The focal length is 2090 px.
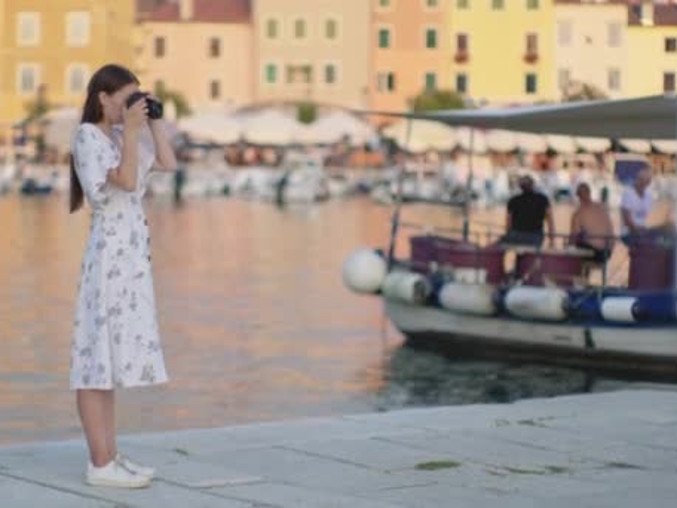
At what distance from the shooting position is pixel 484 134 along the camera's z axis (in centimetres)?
3443

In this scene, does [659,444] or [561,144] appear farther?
[561,144]

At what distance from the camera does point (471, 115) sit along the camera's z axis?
18.5 meters

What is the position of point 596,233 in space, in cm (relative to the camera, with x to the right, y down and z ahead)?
(222, -17, 1804)

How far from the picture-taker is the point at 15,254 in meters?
38.8

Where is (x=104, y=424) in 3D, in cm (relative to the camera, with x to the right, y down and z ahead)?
(-79, 57, 700)

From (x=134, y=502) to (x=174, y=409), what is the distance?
8296mm

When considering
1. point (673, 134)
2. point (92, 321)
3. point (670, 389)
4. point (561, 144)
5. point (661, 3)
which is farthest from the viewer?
point (561, 144)

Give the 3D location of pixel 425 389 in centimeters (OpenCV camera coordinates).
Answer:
(68, 107, 1640)

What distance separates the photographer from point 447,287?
60.4 feet

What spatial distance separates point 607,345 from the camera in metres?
16.8

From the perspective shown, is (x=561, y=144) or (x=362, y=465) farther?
(x=561, y=144)

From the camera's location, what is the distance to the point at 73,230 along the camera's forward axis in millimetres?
49912

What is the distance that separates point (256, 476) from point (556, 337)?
33.7 feet

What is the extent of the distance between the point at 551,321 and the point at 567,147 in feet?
30.2

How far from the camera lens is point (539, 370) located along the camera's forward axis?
57.4 ft

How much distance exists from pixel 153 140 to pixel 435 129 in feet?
140

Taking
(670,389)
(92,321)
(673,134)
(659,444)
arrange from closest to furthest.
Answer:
(92,321) < (659,444) < (670,389) < (673,134)

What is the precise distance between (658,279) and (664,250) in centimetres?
89

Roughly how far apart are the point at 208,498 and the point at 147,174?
1.12 m

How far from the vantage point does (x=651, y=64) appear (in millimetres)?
32734

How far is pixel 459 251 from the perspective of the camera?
18.4 m

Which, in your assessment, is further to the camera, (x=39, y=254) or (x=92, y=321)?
(x=39, y=254)
